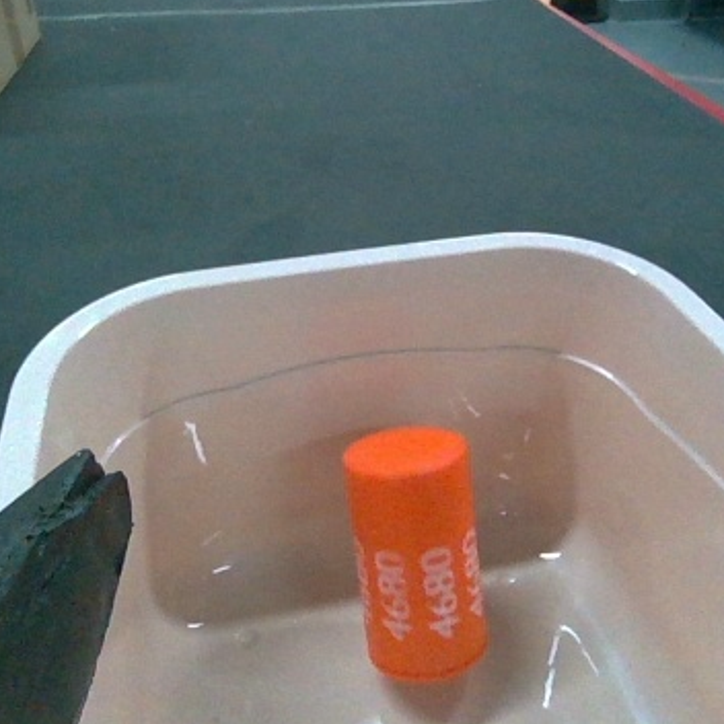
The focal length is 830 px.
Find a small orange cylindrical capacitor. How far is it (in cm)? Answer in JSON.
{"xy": [418, 554], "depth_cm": 30.3}
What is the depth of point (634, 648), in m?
0.328
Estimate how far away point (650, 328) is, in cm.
30.7
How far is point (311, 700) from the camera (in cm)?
32.2
